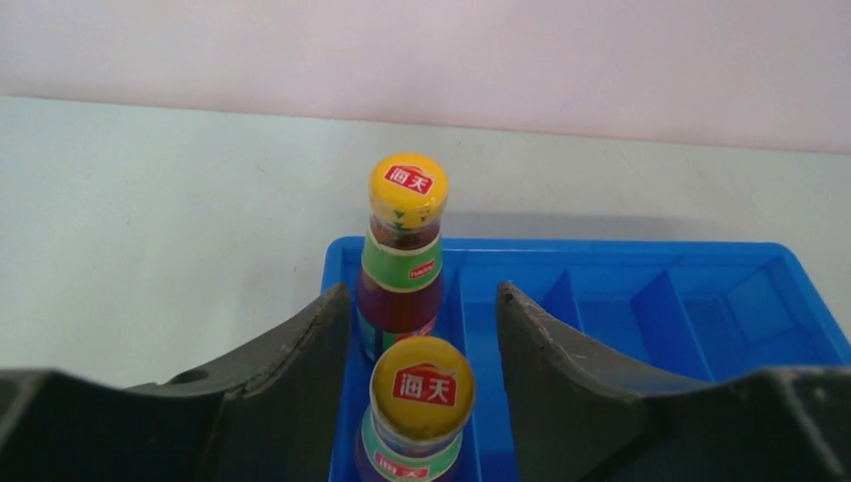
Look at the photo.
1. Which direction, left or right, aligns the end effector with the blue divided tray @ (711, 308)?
Should be right.
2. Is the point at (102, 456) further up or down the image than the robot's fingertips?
The point at (102, 456) is further down in the image.
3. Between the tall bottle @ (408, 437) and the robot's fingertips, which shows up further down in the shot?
In the shot, the tall bottle @ (408, 437) appears further down.
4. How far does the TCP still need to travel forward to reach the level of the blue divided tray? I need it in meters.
The blue divided tray is 0.115 m ahead.
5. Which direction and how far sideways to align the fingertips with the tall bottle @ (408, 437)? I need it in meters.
Maybe 0.004 m left.
